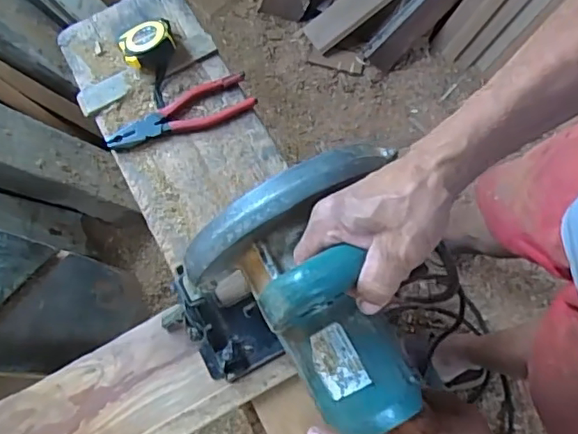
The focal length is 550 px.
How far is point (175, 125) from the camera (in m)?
0.702
